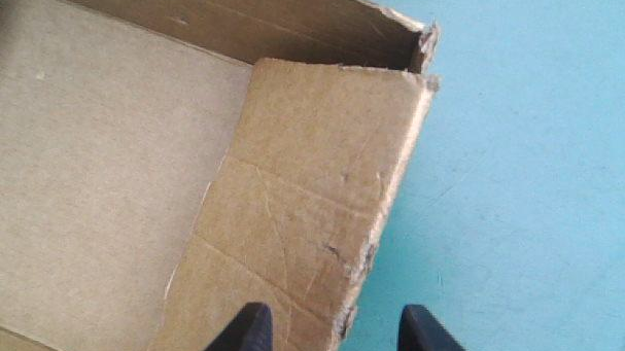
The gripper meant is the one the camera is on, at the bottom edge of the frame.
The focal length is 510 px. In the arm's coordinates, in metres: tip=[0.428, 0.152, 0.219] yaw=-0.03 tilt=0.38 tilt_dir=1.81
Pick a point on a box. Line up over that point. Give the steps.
Box: at (207, 138)
Going straight down, the gripper lands at: (358, 271)
Error right in the picture ~ -0.078 m
Error up in the picture ~ 0.067 m
Picture right, in the arm's axes = (cos(yaw), sin(yaw)) = (cos(-0.03), sin(-0.03)) = (1.000, -0.030)
Picture up, in the arm's axes = (-sin(yaw), cos(yaw)) = (0.030, 1.000)
Move = error right * picture right + error up * picture up = -0.078 * (1.000, -0.030) + 0.067 * (0.030, 1.000) = (-0.076, 0.069) m
New position = tip + move = (0.428, 0.152) + (-0.076, 0.069) = (0.352, 0.221) m
Distance to move = sqrt((-0.076)**2 + 0.069**2) = 0.103 m
Lined up to begin with (within 0.02 m)? 0.103 >= 0.02, so no
